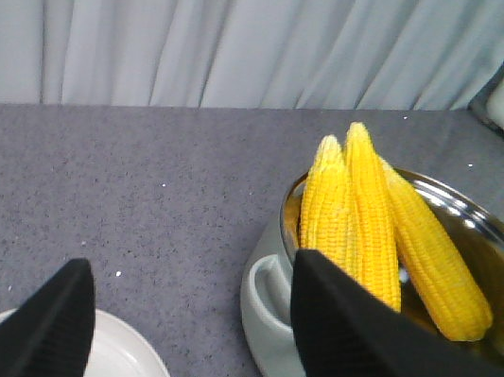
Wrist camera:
1. how wide the corn at [457, 304] is? Tell me briefly.
Somewhere near 4.5 centimeters.
2. Estimate depth: the corn at [457, 304]. Tell me briefly.
41.3 centimeters from the camera.
